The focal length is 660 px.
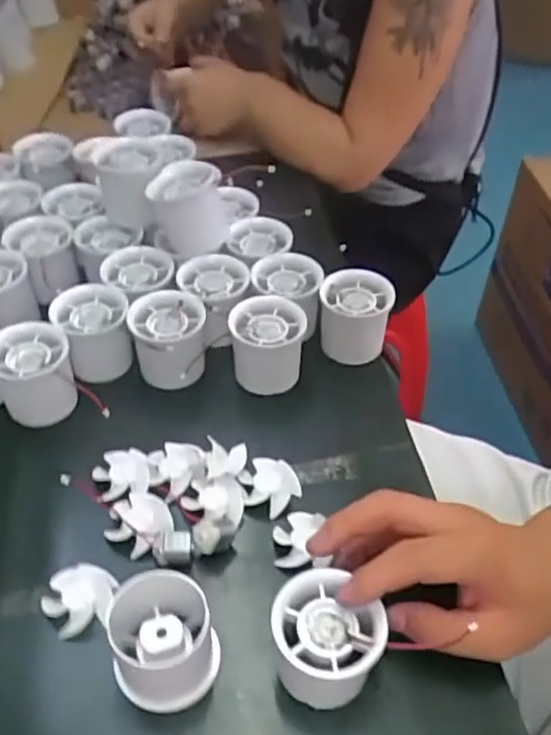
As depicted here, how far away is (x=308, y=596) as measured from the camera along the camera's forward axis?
0.338 meters

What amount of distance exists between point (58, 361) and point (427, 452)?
291mm

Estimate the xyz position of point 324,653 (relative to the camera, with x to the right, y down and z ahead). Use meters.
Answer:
(0.024, 0.142, 0.319)

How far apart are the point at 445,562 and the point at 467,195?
0.762m

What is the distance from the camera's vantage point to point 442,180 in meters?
0.919

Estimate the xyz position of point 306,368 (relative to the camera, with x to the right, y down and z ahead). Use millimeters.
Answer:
(24, 2, 527)

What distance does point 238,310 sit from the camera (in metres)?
0.496

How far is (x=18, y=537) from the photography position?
16.31 inches

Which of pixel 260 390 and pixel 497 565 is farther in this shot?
pixel 260 390

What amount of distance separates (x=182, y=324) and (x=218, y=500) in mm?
145

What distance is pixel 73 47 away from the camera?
944mm

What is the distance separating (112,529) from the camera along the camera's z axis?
0.408 meters

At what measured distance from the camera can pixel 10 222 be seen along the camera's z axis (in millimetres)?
576

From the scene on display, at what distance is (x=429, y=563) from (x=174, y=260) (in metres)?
0.326

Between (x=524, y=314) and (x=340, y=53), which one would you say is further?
(x=524, y=314)

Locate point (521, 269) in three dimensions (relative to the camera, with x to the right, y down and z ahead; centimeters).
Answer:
(50.5, -19.9, 138.7)

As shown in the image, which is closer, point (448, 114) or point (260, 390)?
point (260, 390)

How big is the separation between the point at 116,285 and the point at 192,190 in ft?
0.301

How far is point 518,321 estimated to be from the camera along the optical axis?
1.393 m

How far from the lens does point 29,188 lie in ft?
2.007

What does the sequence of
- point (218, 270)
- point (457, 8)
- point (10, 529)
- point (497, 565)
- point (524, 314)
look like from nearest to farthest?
point (497, 565) → point (10, 529) → point (218, 270) → point (457, 8) → point (524, 314)

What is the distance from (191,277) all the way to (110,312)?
7.2 centimetres

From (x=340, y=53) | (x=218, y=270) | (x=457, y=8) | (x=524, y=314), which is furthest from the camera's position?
(x=524, y=314)
